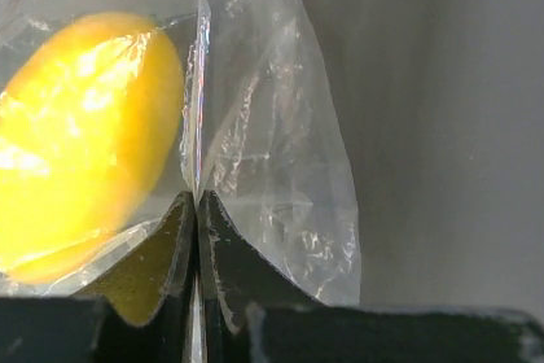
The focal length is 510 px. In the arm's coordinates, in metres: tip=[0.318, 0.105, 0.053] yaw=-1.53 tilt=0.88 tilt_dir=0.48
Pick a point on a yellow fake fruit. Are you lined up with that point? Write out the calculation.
Yellow fake fruit: at (84, 122)
Where the gripper would land if it went straight down: (236, 184)
Error right in the image ≈ -0.036 m
Error up in the image ≈ 0.021 m
Image right, in the arm's axes = (cos(yaw), sin(yaw)) = (cos(-1.53), sin(-1.53)) = (0.041, -0.999)
Image up, in the arm's axes = (-sin(yaw), cos(yaw)) = (0.999, 0.041)
Move = error right * image right + error up * image up = -0.036 * (0.041, -0.999) + 0.021 * (0.999, 0.041) = (0.020, 0.037) m
Target = tip + move = (0.318, 0.105) + (0.020, 0.037) = (0.338, 0.142) m
Length of the move = sqrt(0.020^2 + 0.037^2) = 0.042 m
Lined up (within 0.02 m)? 0.042 >= 0.02, so no
